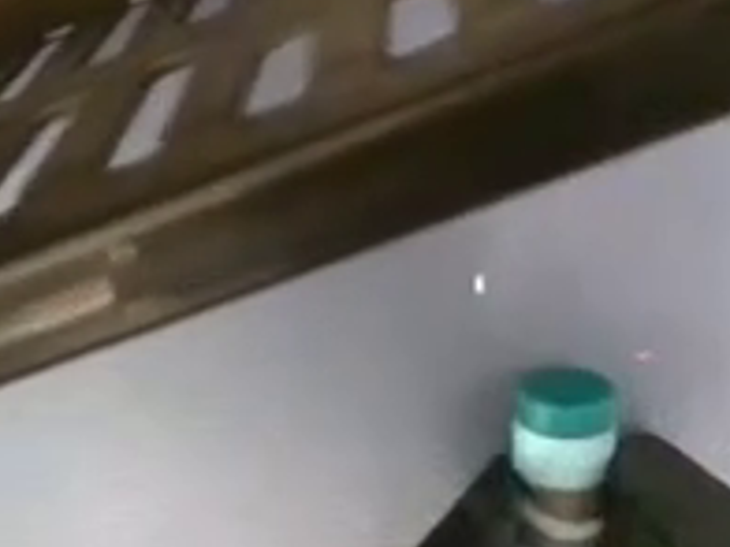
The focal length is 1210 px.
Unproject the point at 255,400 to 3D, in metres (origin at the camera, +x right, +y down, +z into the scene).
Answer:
(-0.009, 0.011, 0.105)

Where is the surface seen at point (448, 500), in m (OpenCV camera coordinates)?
(0.007, 0.020, 0.107)

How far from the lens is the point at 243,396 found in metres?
0.105

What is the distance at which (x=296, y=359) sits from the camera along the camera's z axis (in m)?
0.104

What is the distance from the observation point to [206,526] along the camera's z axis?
0.110 meters

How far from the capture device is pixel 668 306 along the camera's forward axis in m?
0.099

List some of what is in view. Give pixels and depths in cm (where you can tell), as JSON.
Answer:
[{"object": "black slatted tray", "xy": [147, 128]}, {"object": "teal-tipped crayon", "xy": [560, 459], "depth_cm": 9.9}]

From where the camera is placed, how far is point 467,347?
102mm

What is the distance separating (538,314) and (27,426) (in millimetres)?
46

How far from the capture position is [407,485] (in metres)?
0.107

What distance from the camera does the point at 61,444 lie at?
0.356ft

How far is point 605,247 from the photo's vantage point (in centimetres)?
9.8
